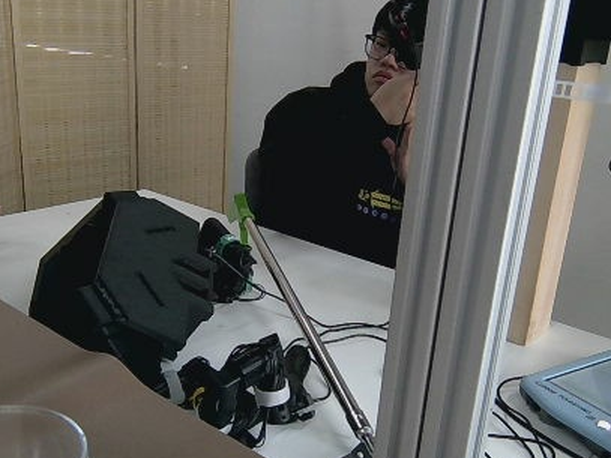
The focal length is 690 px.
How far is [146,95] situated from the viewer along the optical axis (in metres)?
2.343

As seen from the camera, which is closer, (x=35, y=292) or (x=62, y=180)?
(x=35, y=292)

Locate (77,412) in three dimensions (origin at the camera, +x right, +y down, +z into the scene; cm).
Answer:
(-20.0, 16.1, 59.5)

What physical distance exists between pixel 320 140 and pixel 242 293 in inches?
17.20

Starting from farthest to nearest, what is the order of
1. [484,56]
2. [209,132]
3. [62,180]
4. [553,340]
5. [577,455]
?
1. [209,132]
2. [62,180]
3. [553,340]
4. [577,455]
5. [484,56]

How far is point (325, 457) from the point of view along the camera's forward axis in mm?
726

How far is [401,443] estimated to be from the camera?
1.395ft

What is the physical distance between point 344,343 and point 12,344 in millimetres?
468

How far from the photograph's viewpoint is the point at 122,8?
7.251 ft

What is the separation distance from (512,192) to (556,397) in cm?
55.6

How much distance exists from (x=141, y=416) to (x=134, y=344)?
0.185 m

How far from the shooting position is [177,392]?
2.590 ft

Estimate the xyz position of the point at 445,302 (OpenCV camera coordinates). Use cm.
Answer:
(7.7, 4.1, 38.7)

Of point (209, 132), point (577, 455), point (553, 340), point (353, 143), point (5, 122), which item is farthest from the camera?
point (209, 132)

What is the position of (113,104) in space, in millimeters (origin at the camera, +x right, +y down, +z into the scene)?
(-628, -407, 2267)

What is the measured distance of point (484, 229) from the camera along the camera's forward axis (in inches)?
14.50

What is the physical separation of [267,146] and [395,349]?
116.1 centimetres

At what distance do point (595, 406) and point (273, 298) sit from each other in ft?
1.680

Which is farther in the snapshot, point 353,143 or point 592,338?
point 353,143

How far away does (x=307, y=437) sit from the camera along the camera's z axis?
75.9 cm

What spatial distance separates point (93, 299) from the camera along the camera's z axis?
75.4cm

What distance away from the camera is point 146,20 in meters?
2.277

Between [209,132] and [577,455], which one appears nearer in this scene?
[577,455]
